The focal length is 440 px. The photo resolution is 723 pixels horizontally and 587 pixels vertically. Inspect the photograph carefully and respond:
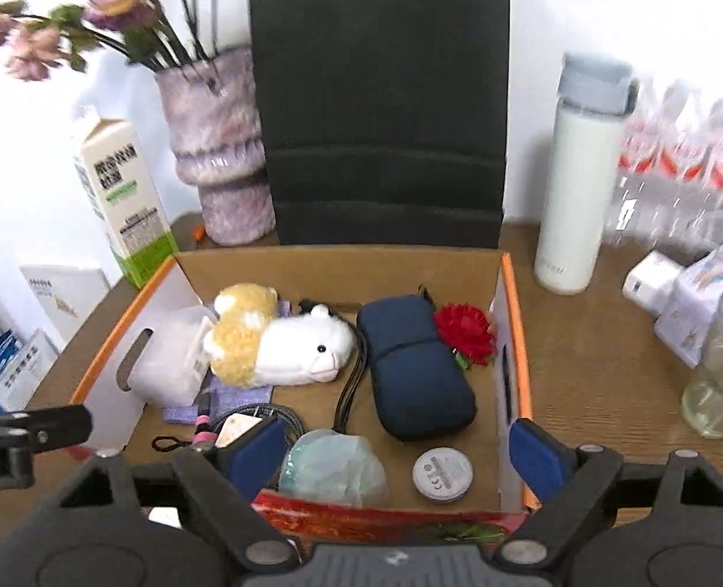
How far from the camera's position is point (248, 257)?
15.99 inches

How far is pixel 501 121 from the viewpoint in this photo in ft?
1.168

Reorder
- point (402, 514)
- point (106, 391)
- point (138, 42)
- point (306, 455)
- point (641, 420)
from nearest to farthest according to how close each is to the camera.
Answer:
point (402, 514), point (306, 455), point (641, 420), point (106, 391), point (138, 42)

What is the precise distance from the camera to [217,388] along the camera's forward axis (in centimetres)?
35.2

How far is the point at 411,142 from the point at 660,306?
0.989 feet

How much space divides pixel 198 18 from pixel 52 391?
428 millimetres

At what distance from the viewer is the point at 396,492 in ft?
0.903

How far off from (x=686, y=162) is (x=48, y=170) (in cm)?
108.0

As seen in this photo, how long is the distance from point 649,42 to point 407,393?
0.448 meters

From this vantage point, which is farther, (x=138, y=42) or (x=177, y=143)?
(x=177, y=143)

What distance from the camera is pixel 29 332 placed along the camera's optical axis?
50.11 inches

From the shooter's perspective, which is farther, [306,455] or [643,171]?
[643,171]

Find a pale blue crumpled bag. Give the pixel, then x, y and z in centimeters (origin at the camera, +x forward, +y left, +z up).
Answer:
(333,468), at (23.5, 1.7, -9.9)

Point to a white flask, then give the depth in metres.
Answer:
(576, 181), 0.340 metres

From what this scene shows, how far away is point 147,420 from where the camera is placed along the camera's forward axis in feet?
1.124

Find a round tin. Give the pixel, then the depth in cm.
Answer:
(442, 473), 27.3 cm

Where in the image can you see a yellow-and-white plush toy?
(280,345)

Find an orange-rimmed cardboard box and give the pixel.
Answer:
(516, 334)

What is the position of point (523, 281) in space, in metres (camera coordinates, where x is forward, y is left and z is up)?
(0.435, -0.169, 0.014)

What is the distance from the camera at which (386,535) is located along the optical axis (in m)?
0.211

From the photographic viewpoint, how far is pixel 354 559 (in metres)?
0.053

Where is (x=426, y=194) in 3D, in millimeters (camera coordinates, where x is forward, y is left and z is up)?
(433, -65, 101)

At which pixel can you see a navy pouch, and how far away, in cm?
(415, 368), 31.6 cm
